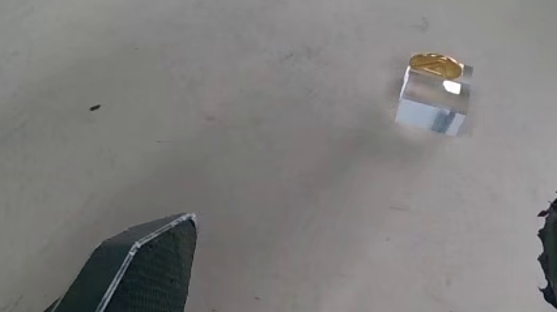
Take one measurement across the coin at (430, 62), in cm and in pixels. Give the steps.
Actual size ≈ 2.5 cm
Edges: (412, 57), (462, 72)
Apparent size = √((462 − 412)² + (72 − 57)²) = 52 px
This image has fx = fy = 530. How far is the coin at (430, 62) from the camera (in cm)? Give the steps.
Depth = focal length × actual size ÷ apparent size = 530 × 2.5 ÷ 52 = 25.5 cm
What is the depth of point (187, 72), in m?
0.24
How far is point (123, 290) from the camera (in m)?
0.07
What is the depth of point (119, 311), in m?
0.07
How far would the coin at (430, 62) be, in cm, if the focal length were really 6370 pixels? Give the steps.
Depth = focal length × actual size ÷ apparent size = 6370 × 2.5 ÷ 52 = 306.2 cm
